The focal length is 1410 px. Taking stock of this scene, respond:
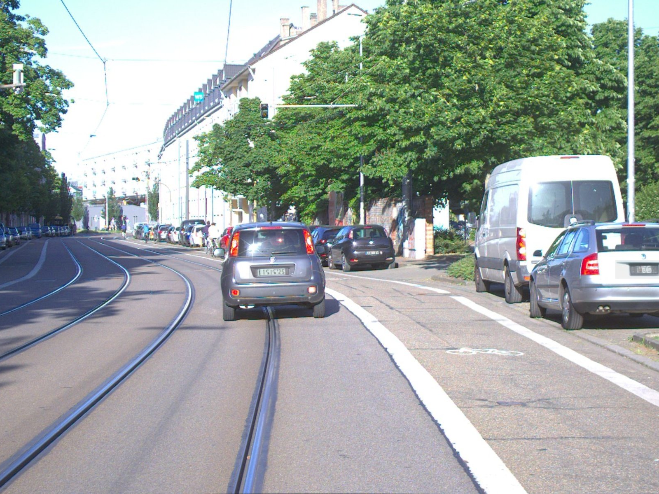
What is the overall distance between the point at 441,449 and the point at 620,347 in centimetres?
790

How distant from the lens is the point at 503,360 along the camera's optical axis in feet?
50.2

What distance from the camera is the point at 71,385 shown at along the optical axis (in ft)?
43.6

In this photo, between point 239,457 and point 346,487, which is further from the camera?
point 239,457

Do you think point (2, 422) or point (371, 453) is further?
point (2, 422)

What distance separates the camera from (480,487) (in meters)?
8.16

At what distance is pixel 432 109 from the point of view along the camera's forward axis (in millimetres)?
32498

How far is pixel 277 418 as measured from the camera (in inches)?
433

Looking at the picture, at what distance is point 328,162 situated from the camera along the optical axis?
6073 cm

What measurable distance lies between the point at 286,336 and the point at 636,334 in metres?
4.62

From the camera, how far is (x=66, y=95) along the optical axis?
179 ft

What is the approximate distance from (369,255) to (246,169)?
2850 centimetres

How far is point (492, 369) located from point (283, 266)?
708 centimetres

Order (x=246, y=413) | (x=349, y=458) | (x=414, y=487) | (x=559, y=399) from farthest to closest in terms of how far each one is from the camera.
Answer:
(x=559, y=399) → (x=246, y=413) → (x=349, y=458) → (x=414, y=487)

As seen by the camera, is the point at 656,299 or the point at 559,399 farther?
the point at 656,299

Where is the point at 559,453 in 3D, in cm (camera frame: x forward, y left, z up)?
(939, -152, -136)

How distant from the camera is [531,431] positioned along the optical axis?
10319 millimetres

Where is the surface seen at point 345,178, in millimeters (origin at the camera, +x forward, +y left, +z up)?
(62123, -718, 3022)

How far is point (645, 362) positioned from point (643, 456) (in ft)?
20.8

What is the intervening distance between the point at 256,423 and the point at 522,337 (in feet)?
26.4

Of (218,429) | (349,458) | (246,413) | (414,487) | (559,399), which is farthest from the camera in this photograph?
(559,399)

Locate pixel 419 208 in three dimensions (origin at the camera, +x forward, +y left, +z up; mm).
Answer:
(51442, -3261, 1403)

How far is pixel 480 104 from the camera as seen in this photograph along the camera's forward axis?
3230cm
